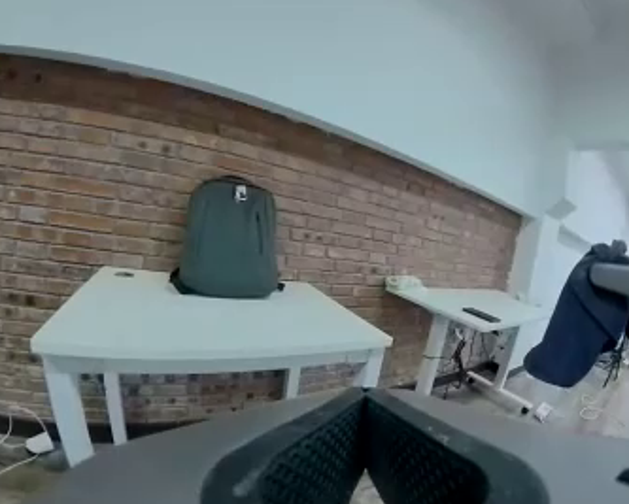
> Need to know if the spot at pixel (x=348, y=403) is further from the camera than the spot at pixel (x=422, y=140).
A. No
B. Yes
A
> Depth to the spot at pixel (x=527, y=165), please.
A. 0.86 meters
B. 1.70 meters
C. 2.40 meters
D. 1.21 meters
B
> Please tell me the depth of the spot at pixel (x=121, y=46) as seen from the camera.
A. 0.70 meters
B. 0.33 meters
A
